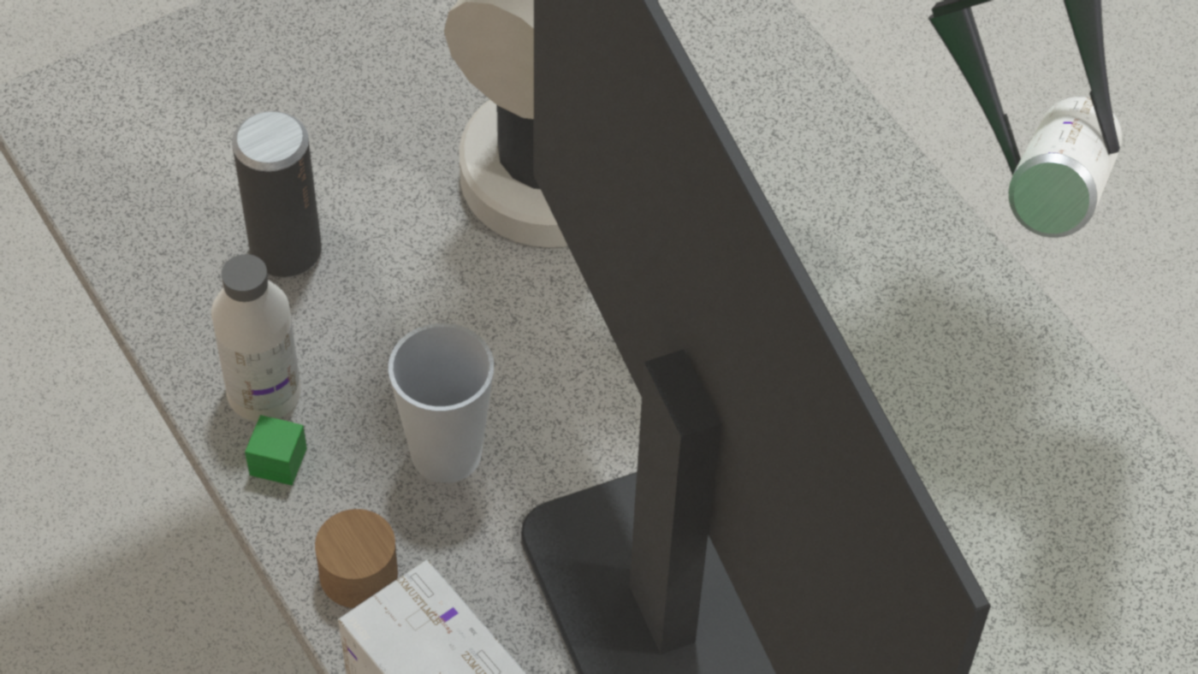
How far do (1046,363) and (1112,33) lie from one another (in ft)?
3.708

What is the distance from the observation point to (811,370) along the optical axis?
1.196 m

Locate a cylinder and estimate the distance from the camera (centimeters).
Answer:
(355, 556), 159.6 centimeters

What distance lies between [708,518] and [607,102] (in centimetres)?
26.1

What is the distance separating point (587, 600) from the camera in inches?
63.65

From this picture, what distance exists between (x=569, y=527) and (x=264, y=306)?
0.836 ft

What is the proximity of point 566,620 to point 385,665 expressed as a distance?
5.92 inches

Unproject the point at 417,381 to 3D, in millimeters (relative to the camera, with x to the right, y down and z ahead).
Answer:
(-124, 31, 1652)

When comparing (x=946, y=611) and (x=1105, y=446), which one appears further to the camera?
(x=1105, y=446)

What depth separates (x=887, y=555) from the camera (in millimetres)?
1170

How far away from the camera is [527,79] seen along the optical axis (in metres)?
1.652

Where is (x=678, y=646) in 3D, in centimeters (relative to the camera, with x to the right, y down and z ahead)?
(5.2, 20.4, 159.5)

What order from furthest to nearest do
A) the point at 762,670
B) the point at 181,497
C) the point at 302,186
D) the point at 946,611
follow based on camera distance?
the point at 181,497 → the point at 302,186 → the point at 762,670 → the point at 946,611

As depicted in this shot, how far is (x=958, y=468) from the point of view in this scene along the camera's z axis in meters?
1.693

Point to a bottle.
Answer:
(255, 341)

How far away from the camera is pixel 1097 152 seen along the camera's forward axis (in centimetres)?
147.0

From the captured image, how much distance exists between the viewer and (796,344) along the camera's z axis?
1.207m

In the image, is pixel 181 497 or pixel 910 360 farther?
pixel 181 497

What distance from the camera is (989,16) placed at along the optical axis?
2790 mm
